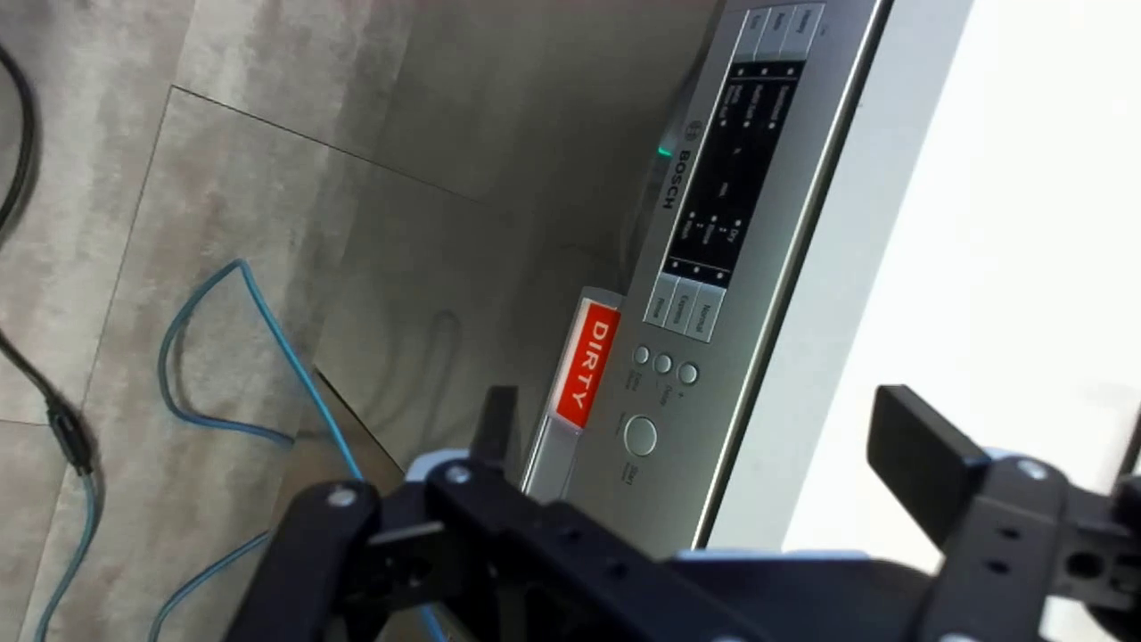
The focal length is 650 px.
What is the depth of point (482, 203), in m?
0.61
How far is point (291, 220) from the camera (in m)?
0.90
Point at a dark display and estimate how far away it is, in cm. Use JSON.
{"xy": [746, 123], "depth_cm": 34.6}
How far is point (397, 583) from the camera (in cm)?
11.3
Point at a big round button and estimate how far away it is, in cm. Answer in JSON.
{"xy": [639, 435], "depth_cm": 35.6}
